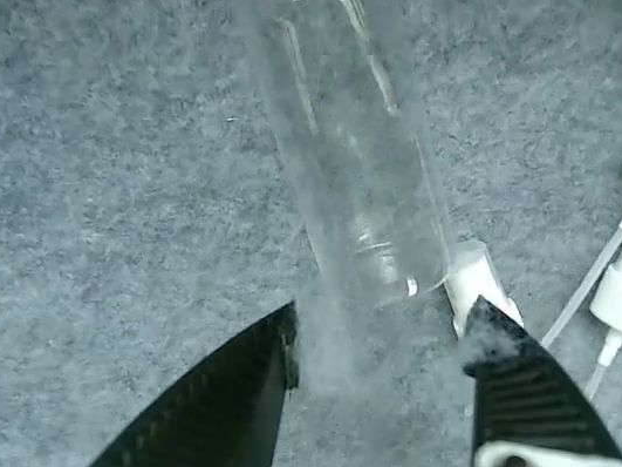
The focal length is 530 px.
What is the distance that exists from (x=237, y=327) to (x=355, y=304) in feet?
0.15

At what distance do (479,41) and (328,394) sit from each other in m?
0.14

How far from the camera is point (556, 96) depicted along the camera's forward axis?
16.4cm

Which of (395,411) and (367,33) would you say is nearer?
(367,33)

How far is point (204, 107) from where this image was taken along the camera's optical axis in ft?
0.57

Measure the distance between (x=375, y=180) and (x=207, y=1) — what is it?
7.5 centimetres

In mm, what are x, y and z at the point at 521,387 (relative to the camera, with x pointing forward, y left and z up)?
(98, -39, -29)

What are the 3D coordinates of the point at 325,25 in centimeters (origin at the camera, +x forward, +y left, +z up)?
(16.2, -0.4, 6.3)

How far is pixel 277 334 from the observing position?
11.9 centimetres

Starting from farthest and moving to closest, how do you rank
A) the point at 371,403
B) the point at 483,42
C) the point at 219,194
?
the point at 371,403
the point at 219,194
the point at 483,42

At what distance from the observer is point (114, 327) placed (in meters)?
0.20

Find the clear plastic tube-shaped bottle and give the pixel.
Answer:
[356,150]

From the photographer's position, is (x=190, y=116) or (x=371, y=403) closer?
(x=190, y=116)

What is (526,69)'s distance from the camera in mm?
162

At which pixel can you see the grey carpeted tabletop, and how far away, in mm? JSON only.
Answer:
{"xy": [94, 196], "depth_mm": 187}

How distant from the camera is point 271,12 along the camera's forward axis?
162 millimetres

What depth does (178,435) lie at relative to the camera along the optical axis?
0.296ft

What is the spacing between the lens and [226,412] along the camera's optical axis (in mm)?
97

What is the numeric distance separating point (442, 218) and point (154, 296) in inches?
4.27
